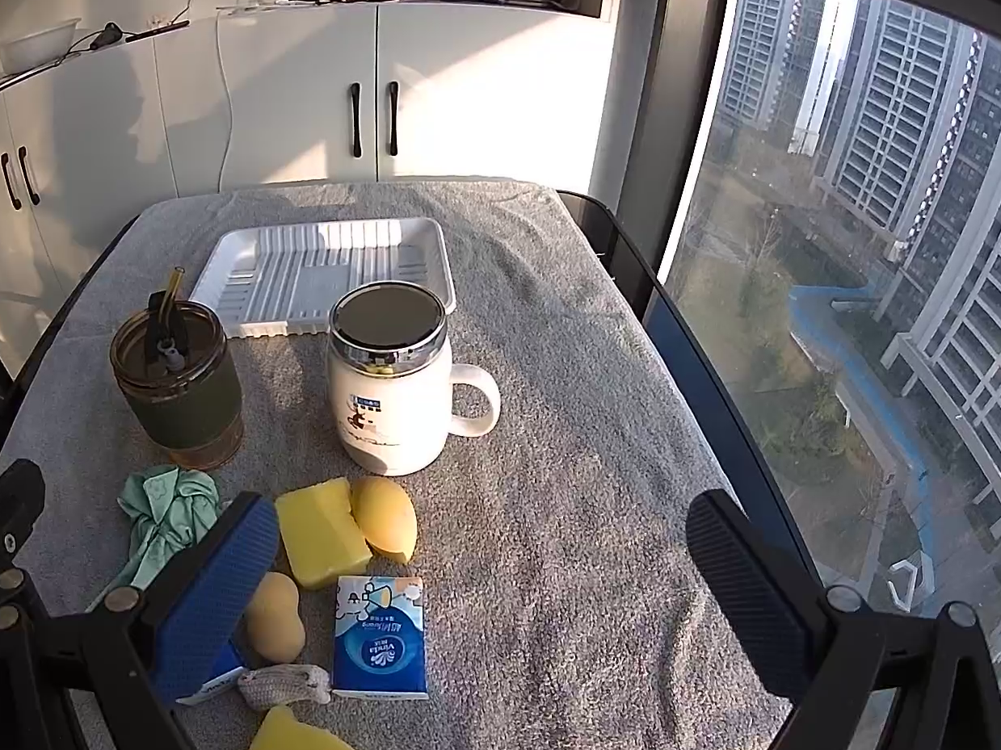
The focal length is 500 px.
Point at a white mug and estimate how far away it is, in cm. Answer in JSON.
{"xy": [391, 373], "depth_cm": 29.8}
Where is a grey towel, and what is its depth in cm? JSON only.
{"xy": [593, 683], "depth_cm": 25.3}
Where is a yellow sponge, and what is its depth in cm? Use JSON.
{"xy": [324, 541], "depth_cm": 28.8}
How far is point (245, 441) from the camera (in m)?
0.370
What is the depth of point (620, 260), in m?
0.649
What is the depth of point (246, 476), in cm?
34.6
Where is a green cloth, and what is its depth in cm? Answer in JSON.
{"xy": [171, 504], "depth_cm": 27.7}
